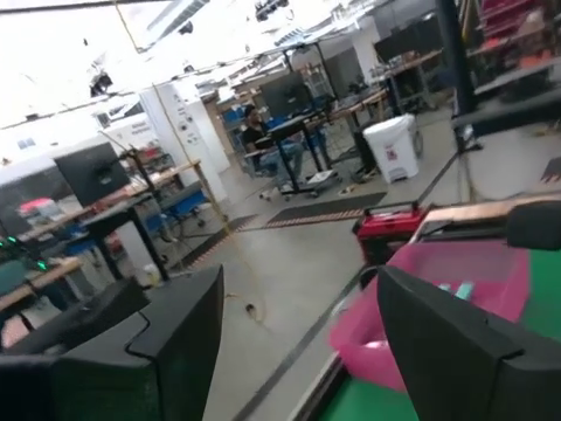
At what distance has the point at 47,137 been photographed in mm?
4633

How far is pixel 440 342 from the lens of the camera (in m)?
0.076

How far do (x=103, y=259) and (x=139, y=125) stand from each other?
2.745 meters

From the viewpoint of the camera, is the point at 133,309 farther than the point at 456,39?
Yes

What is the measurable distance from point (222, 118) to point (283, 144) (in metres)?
1.308

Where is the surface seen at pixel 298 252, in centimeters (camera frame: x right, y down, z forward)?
(15.4, 36.4, 333.5)

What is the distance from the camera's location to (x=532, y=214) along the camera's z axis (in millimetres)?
239

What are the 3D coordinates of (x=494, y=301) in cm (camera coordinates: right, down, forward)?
(29.9, 12.7, 53.5)

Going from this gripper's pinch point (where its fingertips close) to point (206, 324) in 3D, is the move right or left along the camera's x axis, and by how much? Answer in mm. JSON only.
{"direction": "left", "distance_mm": 23}

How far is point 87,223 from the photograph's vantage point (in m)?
2.972

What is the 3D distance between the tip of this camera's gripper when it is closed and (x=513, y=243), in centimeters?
19.9

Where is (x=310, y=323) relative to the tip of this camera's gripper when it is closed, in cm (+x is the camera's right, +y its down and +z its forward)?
(16.8, 65.0, 213.9)

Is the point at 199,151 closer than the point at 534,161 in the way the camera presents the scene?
No

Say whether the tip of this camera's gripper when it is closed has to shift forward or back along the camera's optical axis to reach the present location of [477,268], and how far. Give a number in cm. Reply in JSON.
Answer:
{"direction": "forward", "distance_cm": 47.2}

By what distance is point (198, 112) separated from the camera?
5499mm

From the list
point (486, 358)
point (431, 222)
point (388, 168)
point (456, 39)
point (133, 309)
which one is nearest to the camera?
point (486, 358)

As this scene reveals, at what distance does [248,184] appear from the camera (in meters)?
5.738

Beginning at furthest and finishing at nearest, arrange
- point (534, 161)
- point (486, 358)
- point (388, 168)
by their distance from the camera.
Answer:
point (388, 168), point (534, 161), point (486, 358)

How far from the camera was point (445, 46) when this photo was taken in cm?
101.0

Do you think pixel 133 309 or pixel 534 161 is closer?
pixel 133 309

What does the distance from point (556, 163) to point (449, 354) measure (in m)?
3.496

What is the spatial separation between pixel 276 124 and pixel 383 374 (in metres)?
4.275

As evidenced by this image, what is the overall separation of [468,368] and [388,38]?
578.5cm

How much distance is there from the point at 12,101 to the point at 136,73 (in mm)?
1564

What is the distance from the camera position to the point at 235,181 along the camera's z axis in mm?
5719

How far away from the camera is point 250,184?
5.735 metres

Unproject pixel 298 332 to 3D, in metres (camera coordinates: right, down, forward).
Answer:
(0.103, 0.713, 2.207)
